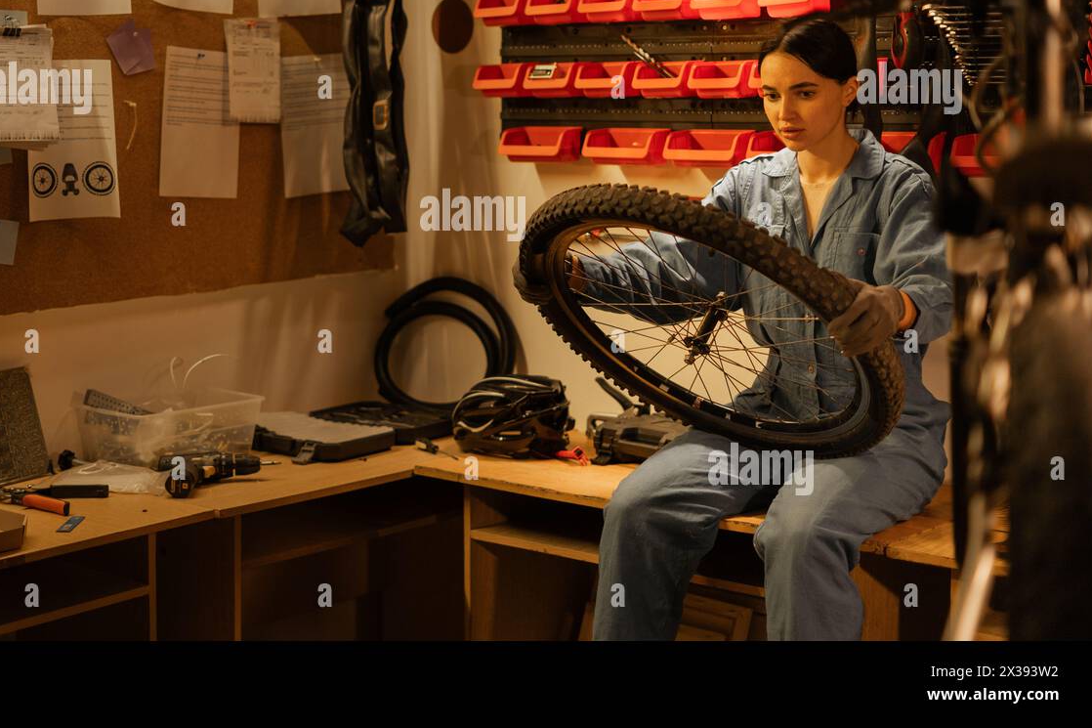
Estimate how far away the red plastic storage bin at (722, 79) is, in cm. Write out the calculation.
Opposite edges: (687, 82), (758, 79)
True size across the line of sight ≈ 15.5 cm
Size in the image = √((758 - 687)² + (82 - 79)²) = 71 px
Focal length ≈ 1390 px
Distance from the camera = focal length × true size / size in the image = 1390 × 15.5 / 71 = 303.5 cm
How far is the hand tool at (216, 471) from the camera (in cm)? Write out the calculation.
Opposite edges: (159, 470), (261, 465)
True size across the line of sight ≈ 21.2 cm
Size in the image = √((261 - 159)² + (470 - 465)²) = 102 px
Distance from the camera = focal length × true size / size in the image = 1390 × 21.2 / 102 = 288.9 cm
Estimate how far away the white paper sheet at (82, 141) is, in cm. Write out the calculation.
Opposite edges: (67, 60), (75, 219)
True size across the line of sight ≈ 34.9 cm
Size in the image = √((75 - 67)² + (219 - 60)²) = 159 px
Distance from the camera = focal length × true size / size in the image = 1390 × 34.9 / 159 = 305.1 cm
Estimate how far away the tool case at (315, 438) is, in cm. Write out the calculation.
Opposite edges: (255, 427), (390, 449)
True size across the line of sight ≈ 31.3 cm
Size in the image = √((390 - 255)² + (449 - 427)²) = 137 px
Distance from the camera = focal length × true size / size in the image = 1390 × 31.3 / 137 = 317.6 cm
